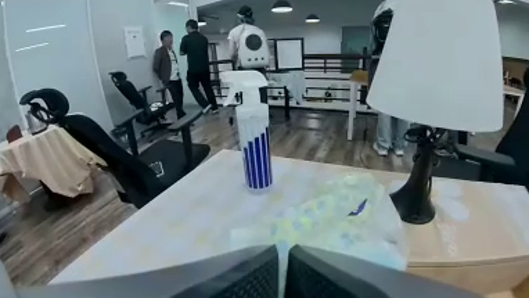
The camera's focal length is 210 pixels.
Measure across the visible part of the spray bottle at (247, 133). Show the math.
Real span: about 23.0 cm
Opposite edges: (242, 71), (253, 190)
Apparent span = sqrt((253 - 242)^2 + (190 - 71)^2) = 120 px
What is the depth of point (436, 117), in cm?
22.0
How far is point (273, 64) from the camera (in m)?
2.632
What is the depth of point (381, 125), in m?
2.007
